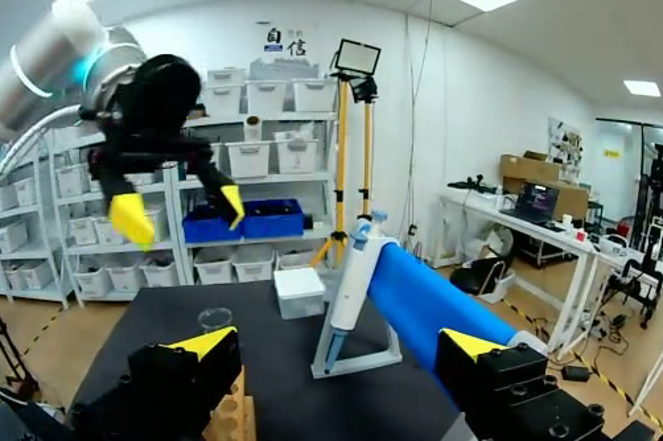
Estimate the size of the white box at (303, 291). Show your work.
Real span ≈ 10.3 cm
Edges: (278, 296), (323, 289)
Apparent span = √((323 − 278)² + (296 − 289)²) = 46 px
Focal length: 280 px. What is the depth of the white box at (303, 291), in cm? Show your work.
Distance from the camera = focal length × real span / apparent span = 280 × 10.3 / 46 = 62.7 cm
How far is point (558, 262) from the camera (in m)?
2.66
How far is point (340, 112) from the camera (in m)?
1.68
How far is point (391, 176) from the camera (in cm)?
256.1
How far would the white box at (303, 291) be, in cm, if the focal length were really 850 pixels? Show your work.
Distance from the camera = focal length × real span / apparent span = 850 × 10.3 / 46 = 190.3 cm
